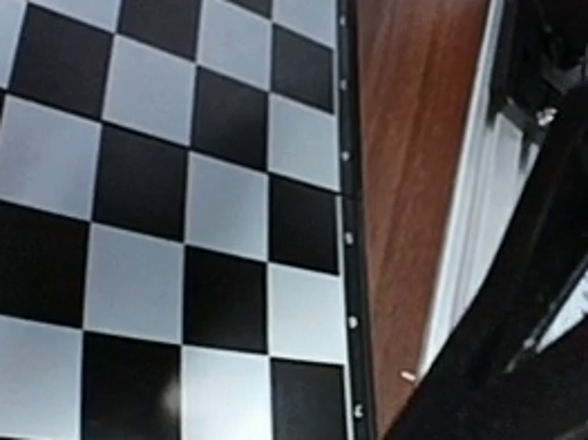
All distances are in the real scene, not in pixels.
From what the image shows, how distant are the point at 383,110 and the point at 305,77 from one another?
0.06 meters

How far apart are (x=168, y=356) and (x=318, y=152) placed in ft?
0.33

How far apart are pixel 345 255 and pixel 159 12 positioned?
10.8cm

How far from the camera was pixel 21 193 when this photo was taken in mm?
204

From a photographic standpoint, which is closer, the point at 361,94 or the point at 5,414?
the point at 5,414

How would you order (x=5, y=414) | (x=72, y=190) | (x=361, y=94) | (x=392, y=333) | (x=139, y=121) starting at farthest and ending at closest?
(x=361, y=94) → (x=392, y=333) → (x=139, y=121) → (x=72, y=190) → (x=5, y=414)

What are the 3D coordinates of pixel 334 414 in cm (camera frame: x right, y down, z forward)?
(1.2, 6.5, 24.8)

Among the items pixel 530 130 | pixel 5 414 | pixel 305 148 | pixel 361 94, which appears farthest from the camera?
pixel 530 130

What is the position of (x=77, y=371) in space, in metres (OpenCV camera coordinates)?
(-0.060, 0.042, 0.200)

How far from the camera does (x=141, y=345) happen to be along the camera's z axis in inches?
8.42

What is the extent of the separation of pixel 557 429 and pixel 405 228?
23.6 cm

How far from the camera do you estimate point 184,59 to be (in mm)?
253

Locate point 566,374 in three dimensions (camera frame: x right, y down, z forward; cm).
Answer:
(3.2, 1.9, 8.5)

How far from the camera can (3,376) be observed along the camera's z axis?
186mm

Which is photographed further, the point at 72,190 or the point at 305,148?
the point at 305,148

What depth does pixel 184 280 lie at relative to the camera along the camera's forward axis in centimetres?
22.9

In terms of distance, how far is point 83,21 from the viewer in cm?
23.2

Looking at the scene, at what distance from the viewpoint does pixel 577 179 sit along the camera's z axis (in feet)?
0.39

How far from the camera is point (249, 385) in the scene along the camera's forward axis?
0.23 meters

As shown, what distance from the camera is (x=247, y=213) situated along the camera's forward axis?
252mm

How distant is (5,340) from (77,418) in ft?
0.09

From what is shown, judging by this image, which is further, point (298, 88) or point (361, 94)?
point (361, 94)

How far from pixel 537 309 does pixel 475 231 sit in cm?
24.1
